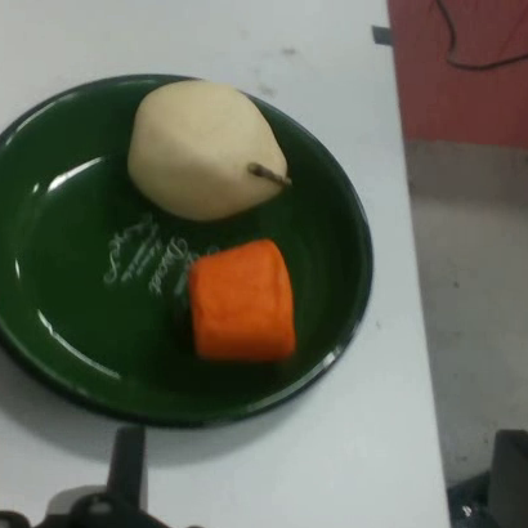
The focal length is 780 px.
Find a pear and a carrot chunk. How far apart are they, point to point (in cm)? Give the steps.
Pear: at (207, 160), depth: about 41.2 cm
Carrot chunk: at (238, 286), depth: about 38.2 cm
Gap across the image: about 6.9 cm
Depth gap = 41.2 - 38.2 = 3.0 cm
Total distance = sqrt(gap across the image^2 + depth gap^2) = sqrt(6.9^2 + 3.0^2) = 7.5 cm
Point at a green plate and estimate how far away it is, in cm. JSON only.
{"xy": [76, 264], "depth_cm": 43.4}
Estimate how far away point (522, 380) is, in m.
1.075
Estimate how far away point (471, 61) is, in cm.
111.0
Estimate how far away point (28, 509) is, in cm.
37.1
